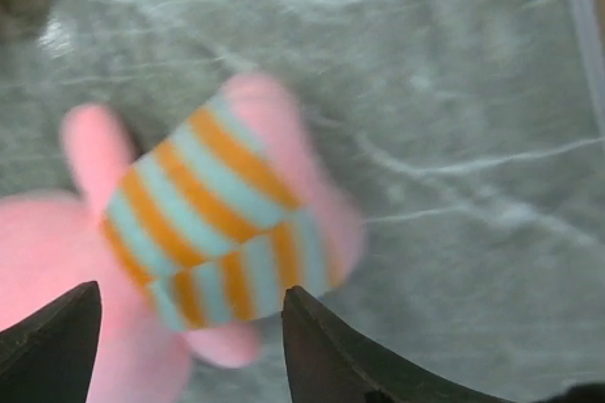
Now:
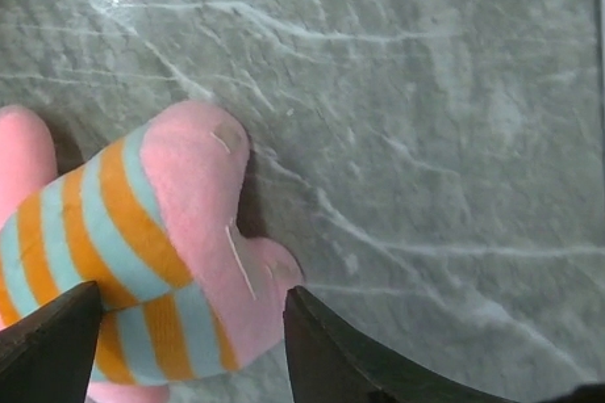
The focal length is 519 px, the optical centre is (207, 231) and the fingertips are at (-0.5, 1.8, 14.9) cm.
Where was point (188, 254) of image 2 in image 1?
[296, 183]
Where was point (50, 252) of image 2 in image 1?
[167, 209]
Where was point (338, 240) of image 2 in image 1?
[382, 175]
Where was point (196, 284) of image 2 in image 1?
[307, 207]
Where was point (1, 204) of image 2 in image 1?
[101, 184]
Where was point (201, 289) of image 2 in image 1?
[311, 211]
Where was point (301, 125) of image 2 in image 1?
[335, 80]
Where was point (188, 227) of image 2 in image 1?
[291, 162]
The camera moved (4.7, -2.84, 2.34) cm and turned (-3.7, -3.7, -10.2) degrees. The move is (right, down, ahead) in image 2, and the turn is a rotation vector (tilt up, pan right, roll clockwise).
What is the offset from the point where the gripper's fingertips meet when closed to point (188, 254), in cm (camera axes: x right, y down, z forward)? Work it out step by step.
In image 1: (296, 183)
Lens distortion: small
With the camera's turn undone = (296, 183) rotated by (3.7, 3.7, 10.2) degrees = (342, 168)
Parallax in x = 342 - 188 = 154 px
Pixels from centre = 342 - 207 = 135 px
Depth = (focal length * move right - pixels from centre * move ahead) / parallax = (519 * 4.7 - 135 * 2.34) / 154 = (2439.3 - 315.9) / 154 = 2123.4 / 154 = 13.8 cm
Right of the camera = (x - centre x) * depth / focal length = (188 - 207) * 13.8 / 519 = -0.5 cm
Down from the camera = (y - centre y) * depth / focal length = (254 - 231) * 13.8 / 519 = 0.6 cm
Offset = (right, down, depth) - fingertips = (-0.5, 0.6, 13.8) - (-0.5, 1.8, 14.9) = (0.0, -1.2, -1.1) cm
Is that point where the fingertips would close? maybe
